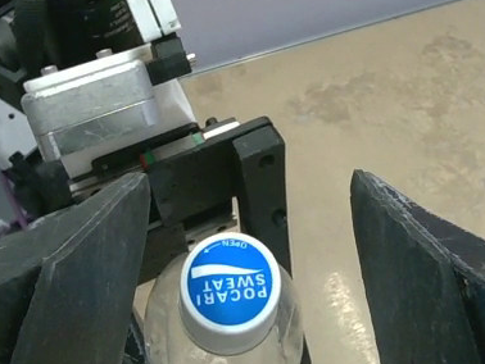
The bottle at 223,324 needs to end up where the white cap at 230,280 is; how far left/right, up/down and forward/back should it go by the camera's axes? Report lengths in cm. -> 0.2 right, 1.1 up, 0.5 forward
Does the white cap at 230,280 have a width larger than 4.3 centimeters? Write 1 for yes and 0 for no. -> 0
